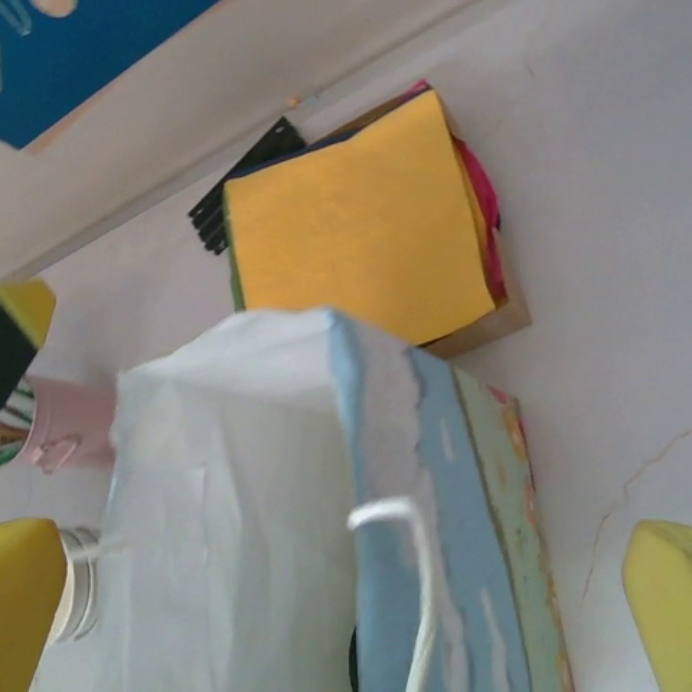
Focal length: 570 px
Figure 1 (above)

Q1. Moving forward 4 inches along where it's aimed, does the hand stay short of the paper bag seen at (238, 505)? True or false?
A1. true

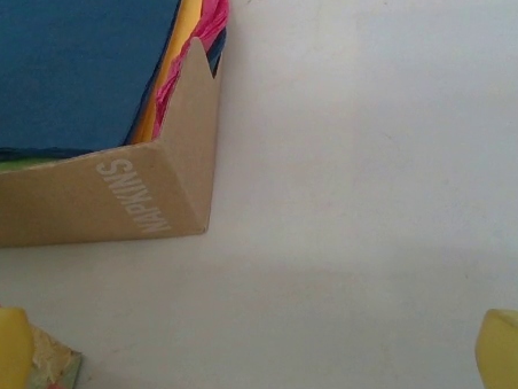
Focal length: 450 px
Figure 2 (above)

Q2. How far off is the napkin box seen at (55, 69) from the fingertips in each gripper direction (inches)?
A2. Shift 3.2 inches to the left, 1.1 inches up and 4.5 inches forward.

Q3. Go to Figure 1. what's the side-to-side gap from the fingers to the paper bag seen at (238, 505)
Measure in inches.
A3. 2.1 inches to the left, roughly.

